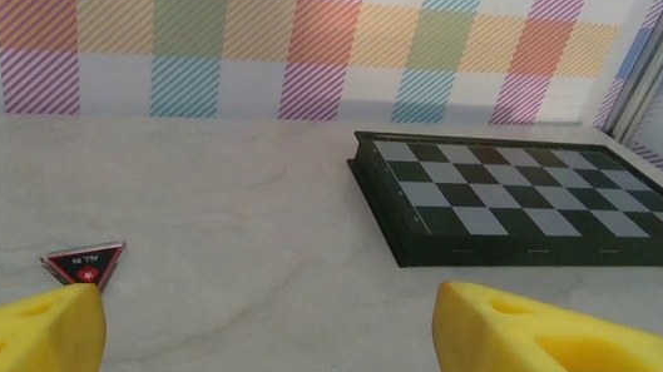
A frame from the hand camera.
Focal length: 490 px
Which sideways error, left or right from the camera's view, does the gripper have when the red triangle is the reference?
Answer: right
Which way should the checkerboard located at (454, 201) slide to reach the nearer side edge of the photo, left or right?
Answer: right
